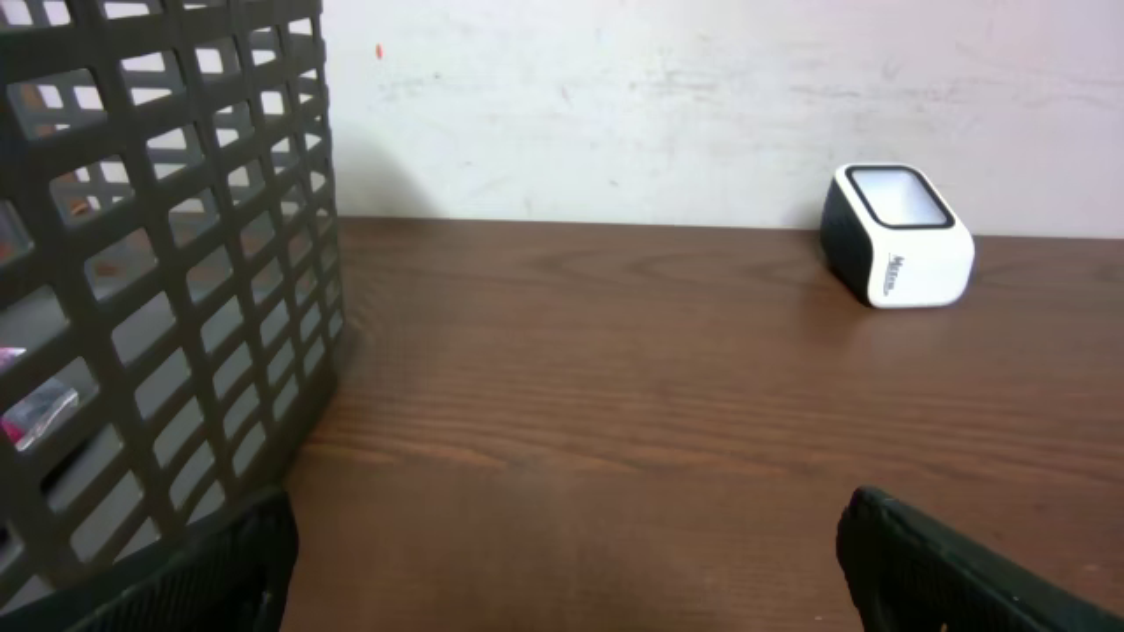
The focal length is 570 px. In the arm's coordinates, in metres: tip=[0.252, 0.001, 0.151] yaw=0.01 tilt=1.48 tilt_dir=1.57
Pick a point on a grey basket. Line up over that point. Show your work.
Grey basket: pixel (172, 297)
Where the gripper would land: below the picture
Gap right in the picture ≈ -0.131 m
Gap up in the picture ≈ 0.102 m
Picture right, in the arm's axes = (cos(yaw), sin(yaw)) = (cos(0.01), sin(0.01)) = (1.000, 0.010)
Picture up, in the arm's axes = (-sin(yaw), cos(yaw)) = (-0.010, 1.000)
Move = gap right × picture right + gap up × picture up = -0.131 × (1.000, 0.010) + 0.102 × (-0.010, 1.000) = (-0.132, 0.101) m
Target = tip + move = (0.252, 0.001) + (-0.132, 0.101) = (0.120, 0.102) m
Length of the move = √((-0.132)² + 0.101²) = 0.166 m
Lined up to begin with (within 0.02 m)? 0.166 ≥ 0.02, so no
